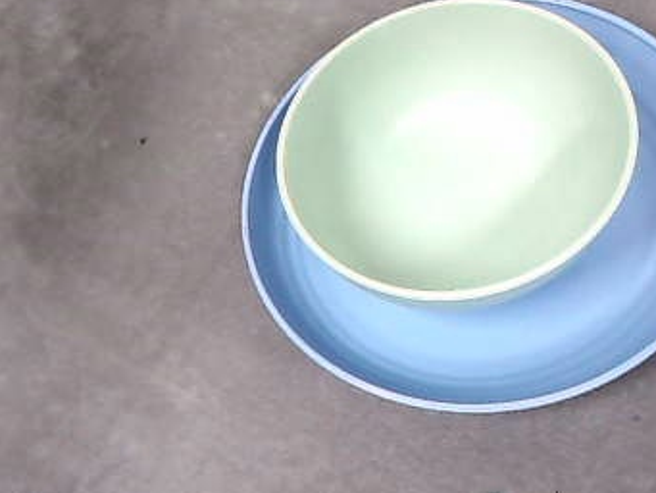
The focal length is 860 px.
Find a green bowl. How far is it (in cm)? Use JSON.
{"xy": [458, 143], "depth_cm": 40.2}
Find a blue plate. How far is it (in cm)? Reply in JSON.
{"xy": [560, 339], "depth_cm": 35.7}
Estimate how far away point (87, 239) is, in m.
0.436
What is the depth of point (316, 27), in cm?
45.5
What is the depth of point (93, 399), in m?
0.400
